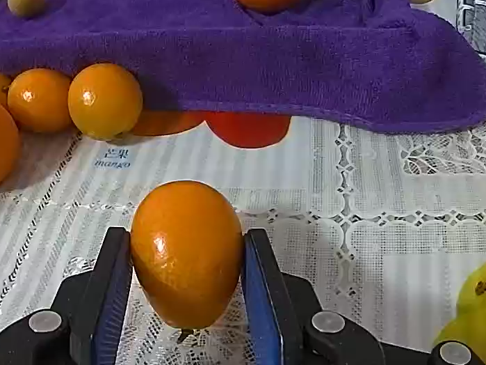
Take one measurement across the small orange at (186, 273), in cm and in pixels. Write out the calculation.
True size ~ 4.2 cm
Edges: (186, 180), (186, 331)
Size in the image = 331 - 180 = 151 px
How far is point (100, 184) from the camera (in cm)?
18.0
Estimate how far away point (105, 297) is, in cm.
8.6
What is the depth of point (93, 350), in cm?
7.2
